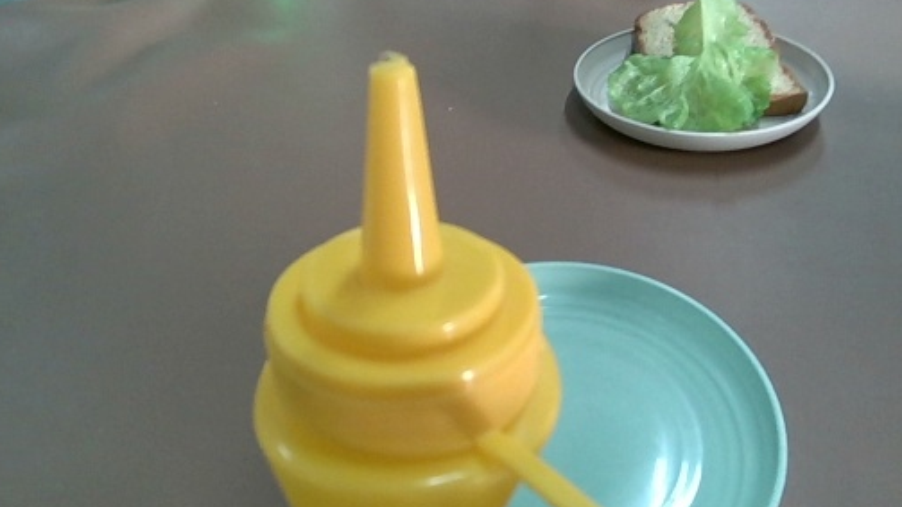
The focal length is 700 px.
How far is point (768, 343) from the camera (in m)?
0.370
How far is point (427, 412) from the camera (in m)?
0.083
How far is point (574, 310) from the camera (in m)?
0.381
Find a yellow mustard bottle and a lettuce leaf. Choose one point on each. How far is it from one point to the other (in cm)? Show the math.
Yellow mustard bottle: at (406, 341), depth ≈ 8.4 cm
Lettuce leaf: at (712, 88), depth ≈ 49.9 cm
Gap across the image ≈ 22.5 cm
Depth gap = 49.9 − 8.4 = 41.5 cm
Straight-line distance = √(gap across the image² + depth gap²) = √(22.5² + 41.5²) = 47.2 cm
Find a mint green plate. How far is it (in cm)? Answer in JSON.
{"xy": [669, 430], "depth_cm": 32.6}
